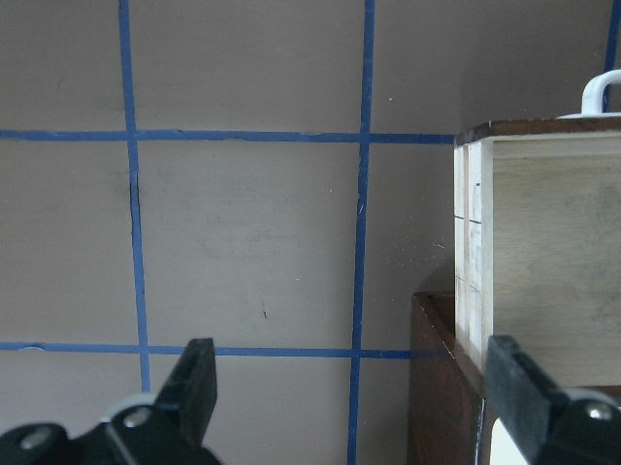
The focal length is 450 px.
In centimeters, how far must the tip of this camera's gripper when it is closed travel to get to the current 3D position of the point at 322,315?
34.5

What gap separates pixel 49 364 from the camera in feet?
1.69

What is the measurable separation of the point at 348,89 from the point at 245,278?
22.6 cm

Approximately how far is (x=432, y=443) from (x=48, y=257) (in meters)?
0.44

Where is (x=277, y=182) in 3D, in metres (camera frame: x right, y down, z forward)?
(-0.043, -0.051, 0.473)

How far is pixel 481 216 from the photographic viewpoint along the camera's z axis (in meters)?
0.31

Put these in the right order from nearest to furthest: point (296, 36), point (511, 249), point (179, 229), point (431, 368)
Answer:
1. point (511, 249)
2. point (431, 368)
3. point (296, 36)
4. point (179, 229)

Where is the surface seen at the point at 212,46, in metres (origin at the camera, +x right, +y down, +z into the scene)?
(-0.104, -0.183, 0.448)

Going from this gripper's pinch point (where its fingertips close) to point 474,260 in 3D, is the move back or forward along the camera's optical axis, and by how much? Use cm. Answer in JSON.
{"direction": "forward", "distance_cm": 16.5}

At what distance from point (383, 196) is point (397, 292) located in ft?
0.35

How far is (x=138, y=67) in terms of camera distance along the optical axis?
0.45 meters

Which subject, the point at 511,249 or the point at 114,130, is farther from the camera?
the point at 114,130

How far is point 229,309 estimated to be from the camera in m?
0.50

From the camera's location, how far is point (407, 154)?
1.531 feet

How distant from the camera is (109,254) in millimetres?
490

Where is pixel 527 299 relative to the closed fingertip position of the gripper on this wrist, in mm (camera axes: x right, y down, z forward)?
(156, 16, 204)

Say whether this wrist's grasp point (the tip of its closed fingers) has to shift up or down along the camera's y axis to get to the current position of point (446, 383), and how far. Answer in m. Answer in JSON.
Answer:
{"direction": "down", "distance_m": 0.082}

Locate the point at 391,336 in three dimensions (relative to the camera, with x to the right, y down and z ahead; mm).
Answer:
(82, 117, 504)

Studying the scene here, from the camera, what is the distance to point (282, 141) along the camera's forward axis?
46.5 centimetres

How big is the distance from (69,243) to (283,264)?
0.23 m

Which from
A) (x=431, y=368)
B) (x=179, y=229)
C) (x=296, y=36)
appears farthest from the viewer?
(x=179, y=229)

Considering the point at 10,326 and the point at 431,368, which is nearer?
the point at 431,368

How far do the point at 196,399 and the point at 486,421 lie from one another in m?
0.23

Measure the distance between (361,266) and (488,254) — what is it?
0.19 m

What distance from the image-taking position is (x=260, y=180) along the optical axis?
0.47 m

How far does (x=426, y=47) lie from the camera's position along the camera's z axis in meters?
0.45

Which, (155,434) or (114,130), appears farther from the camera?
(114,130)
